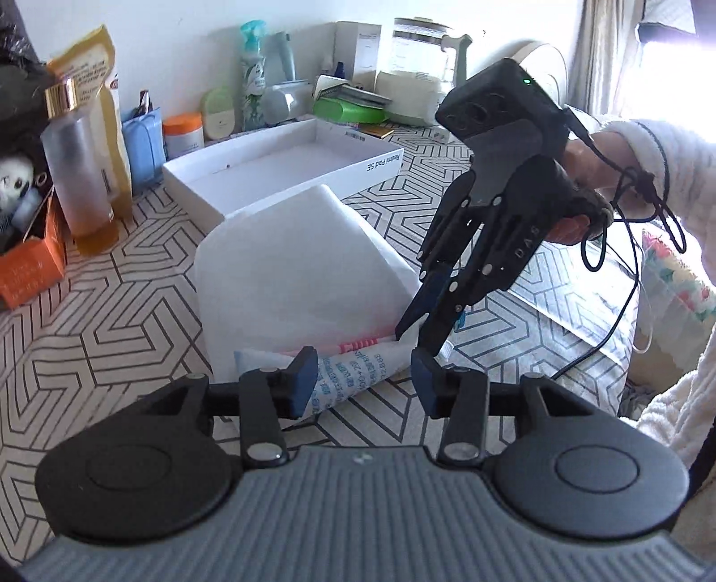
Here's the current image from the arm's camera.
[INFO] distance between the spot at pixel (358, 59) and the spot at pixel (531, 21) (meters): 1.181
[INFO] camera range to the spot at pixel (418, 302) (meters): 0.199
[INFO] lens-to-spot at pixel (136, 299) distance (meters): 0.241
[INFO] the spot at pixel (611, 482)-to-spot at pixel (531, 21) depth gap (meters): 1.000
[INFO] d(the spot at pixel (167, 333), the spot at pixel (418, 302)) (meters): 0.186
